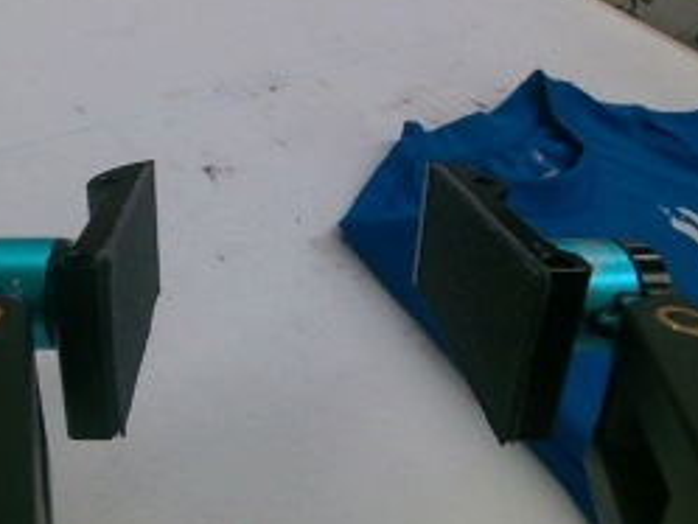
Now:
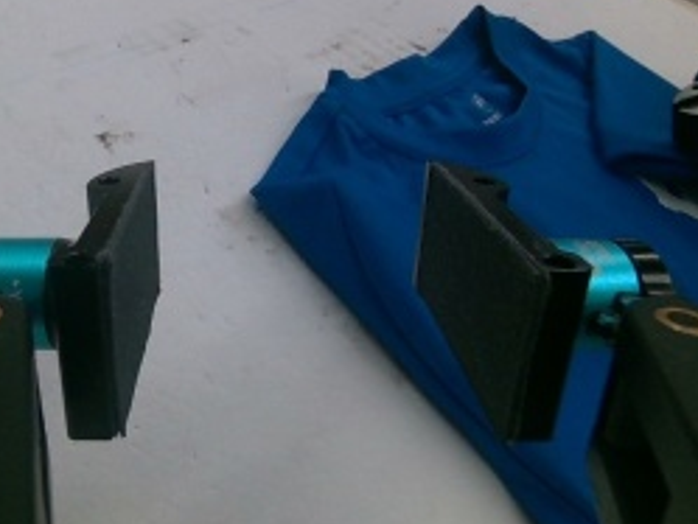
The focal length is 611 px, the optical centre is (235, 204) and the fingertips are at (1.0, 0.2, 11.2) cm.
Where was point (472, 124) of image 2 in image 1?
[533, 177]
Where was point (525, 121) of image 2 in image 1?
[582, 177]
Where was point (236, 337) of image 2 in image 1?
[329, 349]
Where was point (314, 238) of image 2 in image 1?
[396, 267]
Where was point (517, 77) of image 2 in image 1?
[574, 136]
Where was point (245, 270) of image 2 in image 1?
[334, 292]
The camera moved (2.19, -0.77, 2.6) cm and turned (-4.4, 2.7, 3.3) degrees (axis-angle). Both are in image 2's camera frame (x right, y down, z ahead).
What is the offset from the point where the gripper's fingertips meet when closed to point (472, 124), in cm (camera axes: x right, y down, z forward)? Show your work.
Match in image 1: (533, 177)
Lens distortion: small
Without the rotation = (533, 177) rotated by (4.4, -2.7, -3.3) degrees = (497, 115)
Shift in x = 497 − 472 = 25 px
Pixels from centre = 497 − 235 = 262 px
Depth = (focal length × move right − pixels from centre × move ahead) / shift = (611 × 2.19 − 262 × 2.6) / 25 = (1338.09 − 681.2) / 25 = 656.89 / 25 = 26.3 cm
Right of the camera = (x − centre x) × depth / focal length = (472 − 235) × 26.3 / 611 = 10.2 cm
Down from the camera = (y − centre y) × depth / focal length = (124 − 204) × 26.3 / 611 = -3.4 cm
From the fingertips = (right, down, depth) − fingertips = (10.2, -3.4, 26.3) − (1.0, 0.2, 11.2) = (9.2, -3.6, 15.1) cm
Between the fingers? no
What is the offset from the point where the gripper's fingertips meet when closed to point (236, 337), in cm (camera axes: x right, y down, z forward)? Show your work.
Match in image 1: (329, 349)
Lens distortion: small
Without the rotation = (329, 349) rotated by (4.4, -2.7, -3.3) degrees = (305, 295)
Shift in x = 305 − 236 = 69 px
Pixels from centre = 305 − 235 = 70 px
Depth = (focal length × move right − pixels from centre × move ahead) / shift = (611 × 2.19 − 70 × 2.6) / 69 = (1338.09 − 182) / 69 = 1156.09 / 69 = 16.8 cm
Right of the camera = (x − centre x) × depth / focal length = (236 − 235) × 16.8 / 611 = 0.0 cm
Down from the camera = (y − centre y) × depth / focal length = (337 − 204) × 16.8 / 611 = 3.7 cm
From the fingertips = (right, down, depth) − fingertips = (0.0, 3.7, 16.8) − (1.0, 0.2, 11.2) = (-1.0, 3.5, 5.6) cm
Between the fingers? no
